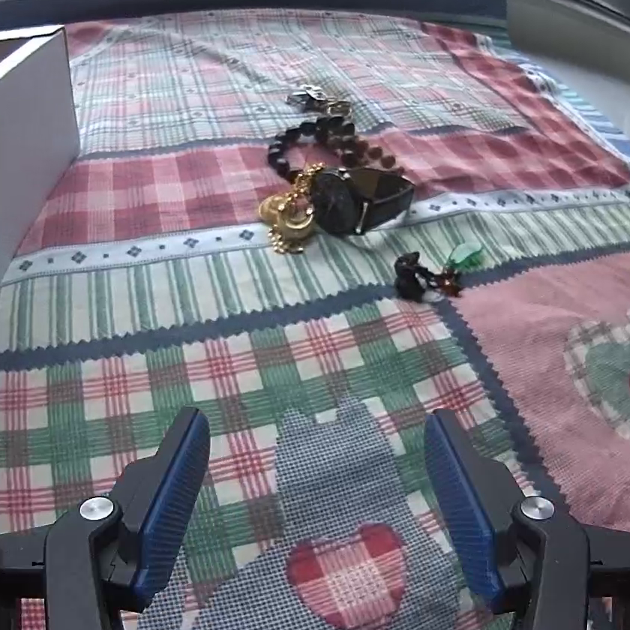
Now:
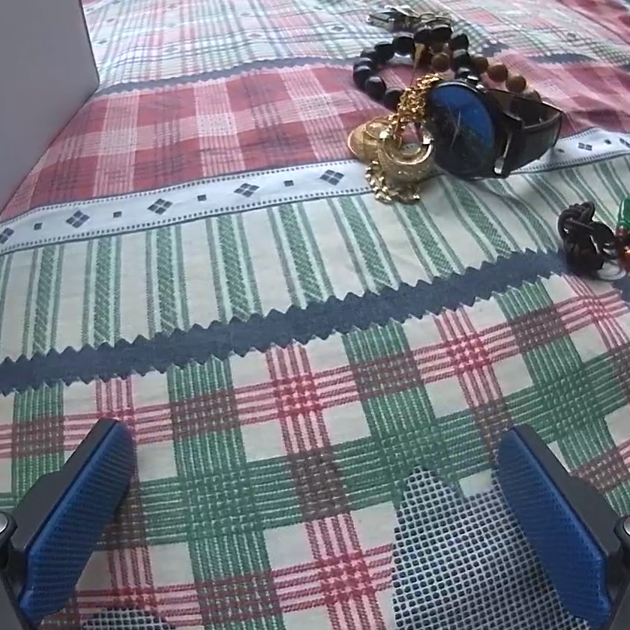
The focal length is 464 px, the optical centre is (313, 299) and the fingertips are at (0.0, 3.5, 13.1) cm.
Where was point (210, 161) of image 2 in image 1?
[166, 221]
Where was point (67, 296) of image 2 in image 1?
[77, 307]
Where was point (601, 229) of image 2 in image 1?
[423, 270]
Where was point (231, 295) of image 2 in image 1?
[182, 309]
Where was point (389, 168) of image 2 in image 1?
[284, 229]
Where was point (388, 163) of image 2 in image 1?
[283, 227]
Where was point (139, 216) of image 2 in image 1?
[120, 257]
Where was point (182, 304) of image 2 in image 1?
[152, 314]
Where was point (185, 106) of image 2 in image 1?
[146, 175]
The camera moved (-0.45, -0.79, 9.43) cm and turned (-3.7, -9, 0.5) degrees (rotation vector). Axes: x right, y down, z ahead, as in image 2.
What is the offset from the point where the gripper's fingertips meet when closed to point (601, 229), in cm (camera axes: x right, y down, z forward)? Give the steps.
Same point in image 1: (423, 270)
Lens distortion: too large to triangulate
Estimated depth ≈ 14.4 cm
Right of the camera ≈ 10.5 cm
Down from the camera ≈ -2.6 cm
Offset = (right, down, depth) − fingertips = (10.5, -2.6, 14.4) − (0.0, 3.5, 13.1) = (10.5, -6.1, 1.3) cm
Between the fingers? no
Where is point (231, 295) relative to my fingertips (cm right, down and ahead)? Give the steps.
Same point in image 1: (182, 309)
Lens distortion: too large to triangulate
Estimated depth ≈ 13.9 cm
Right of the camera = (x − centre x) × depth / focal length = (231 − 313) × 13.9 / 464 = -2.5 cm
Down from the camera = (y − centre y) × depth / focal length = (295 − 299) × 13.9 / 464 = -0.1 cm
Offset = (right, down, depth) − fingertips = (-2.5, -0.1, 13.9) − (0.0, 3.5, 13.1) = (-2.5, -3.6, 0.8) cm
Between the fingers? no
